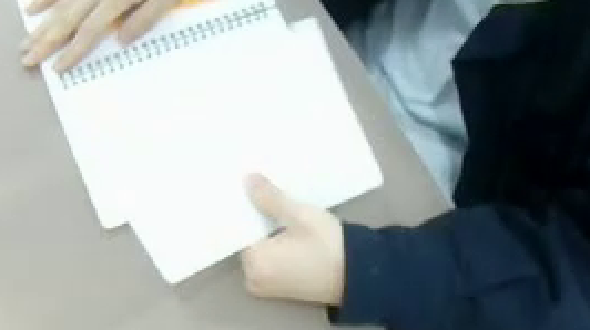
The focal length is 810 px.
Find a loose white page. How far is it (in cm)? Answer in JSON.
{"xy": [236, 162], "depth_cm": 63.9}
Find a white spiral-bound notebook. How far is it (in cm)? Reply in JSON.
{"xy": [160, 87], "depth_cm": 65.2}
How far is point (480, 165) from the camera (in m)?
0.77
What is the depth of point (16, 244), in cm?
60.5
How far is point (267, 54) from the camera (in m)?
0.67
